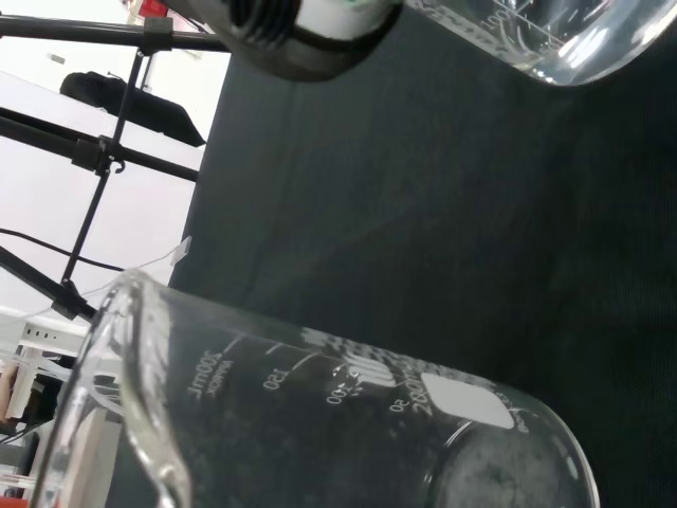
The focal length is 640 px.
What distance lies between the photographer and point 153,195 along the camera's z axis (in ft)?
7.136

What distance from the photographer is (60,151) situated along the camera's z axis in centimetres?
80.0

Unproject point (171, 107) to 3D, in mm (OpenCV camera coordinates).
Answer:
(-1006, -879, 3861)

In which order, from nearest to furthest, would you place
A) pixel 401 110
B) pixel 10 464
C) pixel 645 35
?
pixel 645 35, pixel 401 110, pixel 10 464

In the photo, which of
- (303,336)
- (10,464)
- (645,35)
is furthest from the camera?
(10,464)

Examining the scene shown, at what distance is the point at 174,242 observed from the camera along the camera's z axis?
2.185 m

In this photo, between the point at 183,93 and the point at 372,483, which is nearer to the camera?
the point at 372,483

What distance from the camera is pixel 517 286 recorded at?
17.6 cm

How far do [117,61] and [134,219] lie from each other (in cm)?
346.9

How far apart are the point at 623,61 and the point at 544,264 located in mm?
55

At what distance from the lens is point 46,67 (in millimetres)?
4955

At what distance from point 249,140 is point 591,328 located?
0.394m

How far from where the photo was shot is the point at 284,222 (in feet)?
1.206

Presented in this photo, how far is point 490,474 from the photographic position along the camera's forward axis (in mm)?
150

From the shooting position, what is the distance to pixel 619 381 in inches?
5.47

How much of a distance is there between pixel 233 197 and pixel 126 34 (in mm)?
328

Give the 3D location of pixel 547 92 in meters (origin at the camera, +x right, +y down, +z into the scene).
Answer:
(0.061, -0.048, 0.194)

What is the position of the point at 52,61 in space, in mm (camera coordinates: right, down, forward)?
(-2247, -1506, 5079)

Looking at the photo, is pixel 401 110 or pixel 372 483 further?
pixel 401 110

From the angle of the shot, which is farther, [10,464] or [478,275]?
[10,464]

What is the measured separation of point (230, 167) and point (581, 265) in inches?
16.18

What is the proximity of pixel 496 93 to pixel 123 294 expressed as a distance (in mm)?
152

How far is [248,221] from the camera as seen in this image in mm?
434
